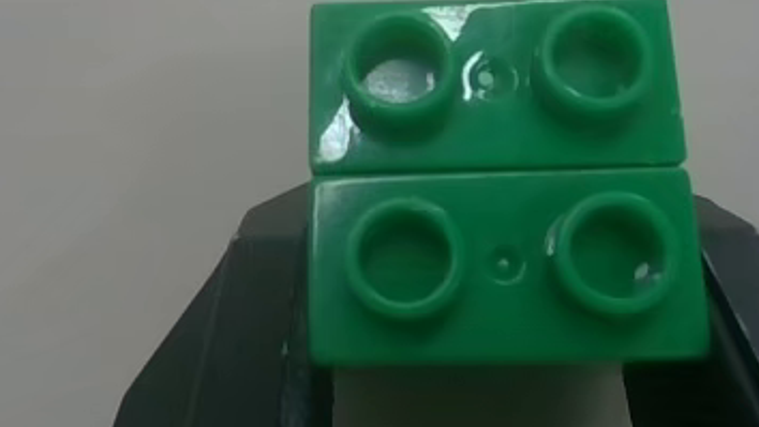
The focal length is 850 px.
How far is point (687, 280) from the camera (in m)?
0.07
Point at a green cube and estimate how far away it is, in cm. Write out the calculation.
Position in the image: (500, 82)
Endpoints: (312, 90), (676, 79)
Size in pixels = sqrt((676 - 312)^2 + (90 - 79)^2) = 364 px
Actual size: about 3.4 cm
Depth = focal length * actual size / size in pixels = 850 * 3.4 / 364 = 7.9 cm
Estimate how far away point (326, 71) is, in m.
0.08
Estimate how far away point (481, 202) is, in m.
0.08
